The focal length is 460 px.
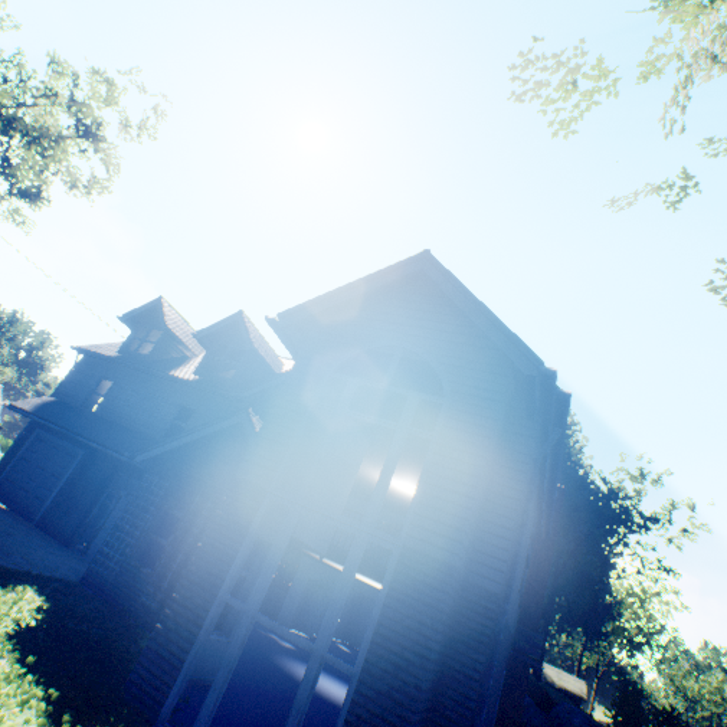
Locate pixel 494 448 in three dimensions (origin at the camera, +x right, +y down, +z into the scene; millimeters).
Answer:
(2227, 1433, 8139)

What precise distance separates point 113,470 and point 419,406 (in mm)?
12865

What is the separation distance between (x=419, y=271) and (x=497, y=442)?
11.8 ft

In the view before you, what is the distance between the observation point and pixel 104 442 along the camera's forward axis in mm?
16441

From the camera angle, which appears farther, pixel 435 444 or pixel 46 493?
pixel 46 493

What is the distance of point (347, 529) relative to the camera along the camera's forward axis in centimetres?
746

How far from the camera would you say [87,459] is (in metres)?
17.8

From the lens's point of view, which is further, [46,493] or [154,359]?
[154,359]

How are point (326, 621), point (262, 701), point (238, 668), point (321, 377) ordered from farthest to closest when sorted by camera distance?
point (238, 668) → point (262, 701) → point (321, 377) → point (326, 621)

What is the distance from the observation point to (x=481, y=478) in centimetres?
747

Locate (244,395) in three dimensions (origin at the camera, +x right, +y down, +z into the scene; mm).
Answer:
(-4412, 1139, 16829)

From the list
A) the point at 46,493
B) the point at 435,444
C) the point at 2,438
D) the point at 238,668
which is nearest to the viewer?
the point at 435,444

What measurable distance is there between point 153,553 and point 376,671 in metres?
8.60

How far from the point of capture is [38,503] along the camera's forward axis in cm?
1740

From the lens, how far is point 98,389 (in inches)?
872

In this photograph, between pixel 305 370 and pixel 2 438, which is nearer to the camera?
pixel 305 370

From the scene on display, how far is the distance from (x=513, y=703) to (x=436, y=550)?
34.3 ft

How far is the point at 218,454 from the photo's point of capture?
1326 cm

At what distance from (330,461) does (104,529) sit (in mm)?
9374

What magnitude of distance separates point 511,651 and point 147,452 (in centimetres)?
1207

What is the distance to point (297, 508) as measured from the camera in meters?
7.84

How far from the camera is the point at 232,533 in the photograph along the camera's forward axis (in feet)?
26.0

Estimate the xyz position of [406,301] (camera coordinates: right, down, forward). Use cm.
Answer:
(88, -130, 955)
